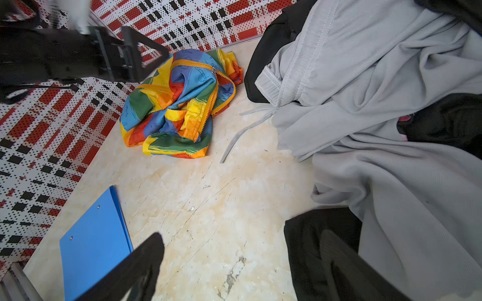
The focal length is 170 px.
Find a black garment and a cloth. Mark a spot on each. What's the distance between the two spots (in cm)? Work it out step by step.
Black garment: at (283, 29), depth ≈ 34.0 cm
Cloth: at (171, 108), depth ≈ 36.1 cm
Offset across the image ≈ 27.5 cm
Depth offset = 36.1 - 34.0 = 2.1 cm
Distance = sqrt(offset across the image^2 + depth offset^2) = sqrt(27.5^2 + 2.1^2) = 27.6 cm
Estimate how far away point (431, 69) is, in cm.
13.9
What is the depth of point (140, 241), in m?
0.331
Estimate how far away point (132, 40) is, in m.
0.235
